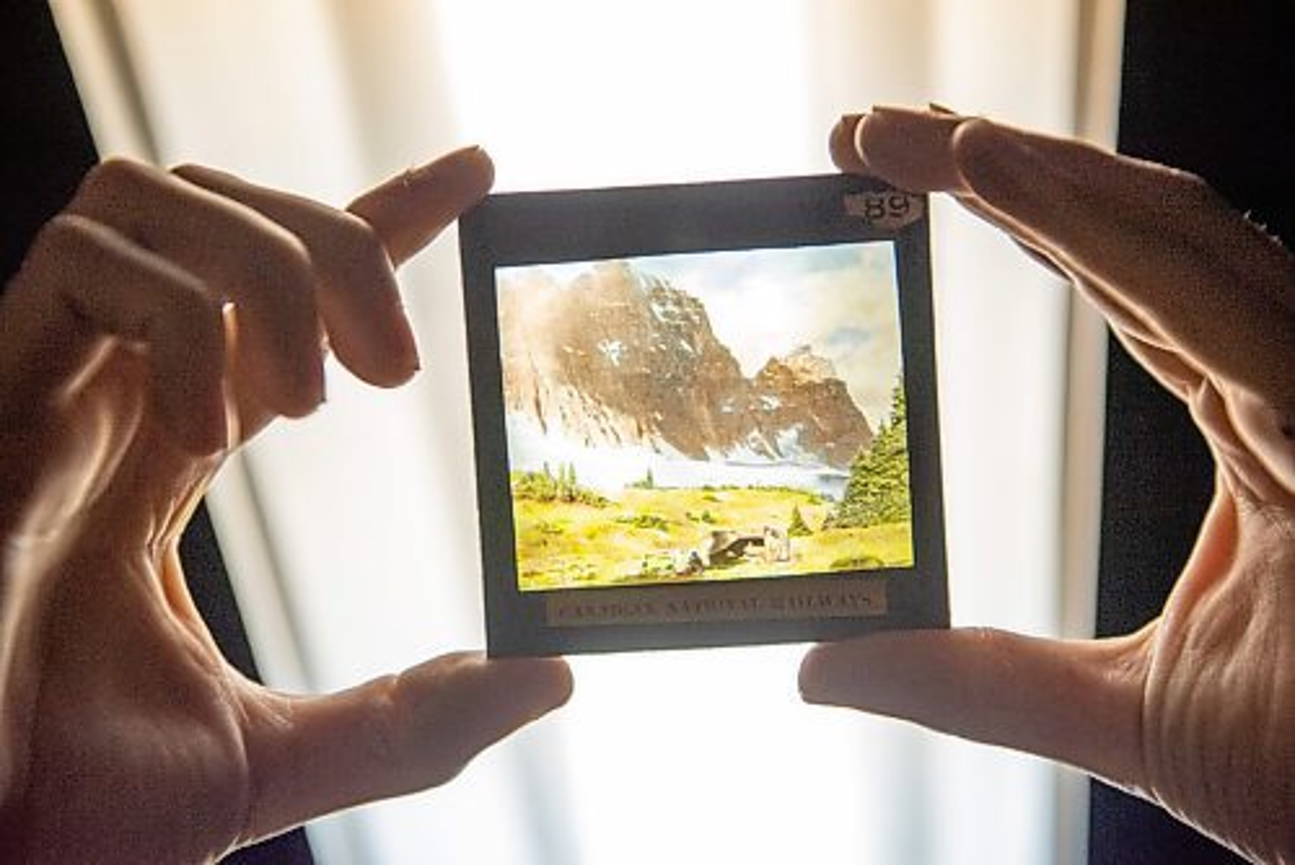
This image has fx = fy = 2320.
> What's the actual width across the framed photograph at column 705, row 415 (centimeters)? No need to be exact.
8 cm.
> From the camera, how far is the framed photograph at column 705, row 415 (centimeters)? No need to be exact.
42 cm.
